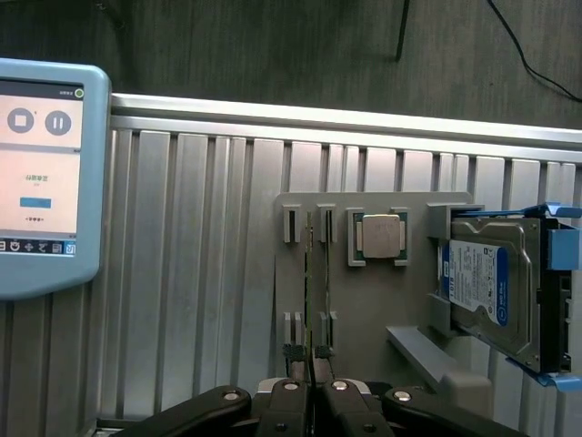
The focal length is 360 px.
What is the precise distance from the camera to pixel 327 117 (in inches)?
14.80

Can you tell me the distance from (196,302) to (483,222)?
0.282 meters

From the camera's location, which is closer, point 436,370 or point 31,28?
point 436,370

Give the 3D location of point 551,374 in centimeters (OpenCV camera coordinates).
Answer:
(16.7, 9.7, 22.7)

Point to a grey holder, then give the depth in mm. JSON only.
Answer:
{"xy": [365, 309], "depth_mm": 372}

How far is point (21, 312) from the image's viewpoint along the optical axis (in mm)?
369

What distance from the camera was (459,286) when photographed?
32.3 centimetres

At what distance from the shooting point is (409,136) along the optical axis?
1.256ft

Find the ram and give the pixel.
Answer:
(309, 273)

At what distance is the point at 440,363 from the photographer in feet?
0.941

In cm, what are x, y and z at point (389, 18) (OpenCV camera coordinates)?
(34.5, -70.7, 123.1)

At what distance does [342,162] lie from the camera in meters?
0.379

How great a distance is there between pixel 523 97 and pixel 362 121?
118.6 cm

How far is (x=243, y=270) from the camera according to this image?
0.377 metres

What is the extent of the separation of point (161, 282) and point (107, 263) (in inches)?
2.35

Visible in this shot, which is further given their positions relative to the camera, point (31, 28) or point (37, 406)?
point (31, 28)

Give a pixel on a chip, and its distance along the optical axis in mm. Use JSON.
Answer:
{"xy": [379, 238], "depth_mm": 358}

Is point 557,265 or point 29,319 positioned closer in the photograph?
point 557,265

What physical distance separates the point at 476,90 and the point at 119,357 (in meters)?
1.336

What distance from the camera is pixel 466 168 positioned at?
0.382 metres
